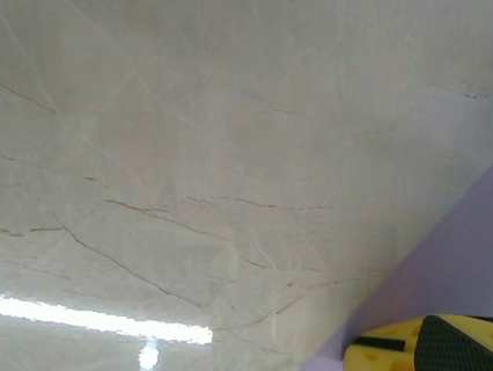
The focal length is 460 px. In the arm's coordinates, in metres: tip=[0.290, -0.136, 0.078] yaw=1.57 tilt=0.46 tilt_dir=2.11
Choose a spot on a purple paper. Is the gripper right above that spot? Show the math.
Purple paper: pixel (491, 260)
Spot straight below the gripper: (115, 238)
Error right in the image ≈ 0.187 m
Error up in the image ≈ -0.040 m
Image right, in the arm's axes = (cos(yaw), sin(yaw)) = (cos(1.57), sin(1.57)) = (0.001, 1.000)
Image up, in the arm's axes = (-sin(yaw), cos(yaw)) = (-1.000, 0.001)
Move = error right * image right + error up * image up = 0.187 * (0.001, 1.000) + (-0.040) * (-1.000, 0.001) = (0.040, 0.187) m
Target = tip + move = (0.290, -0.136) + (0.040, 0.187) = (0.330, 0.051) m
Length of the move = sqrt(0.040^2 + 0.187^2) = 0.191 m
Lined up (within 0.02 m)? 0.191 >= 0.02, so no
